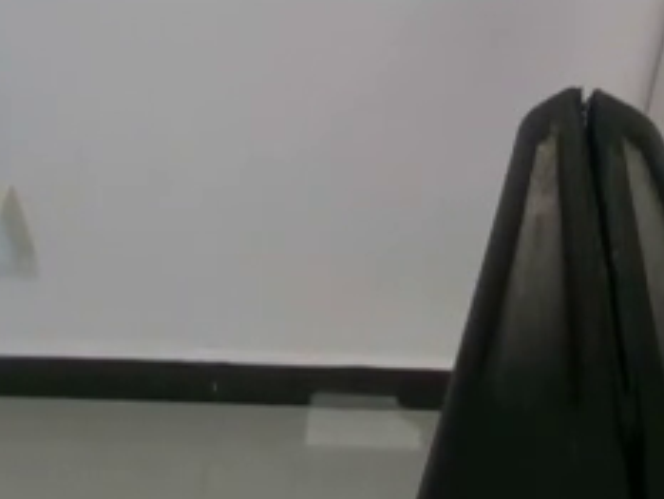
Looking at pixel [391, 195] and pixel [235, 303], what sits nearer the lens is pixel [391, 195].
The depth at pixel [445, 252] is 920 mm.
Comparing pixel [326, 223] and pixel [123, 423], the more distant object is pixel [123, 423].
In camera coordinates, pixel [163, 386] has a depth of 1119 mm.
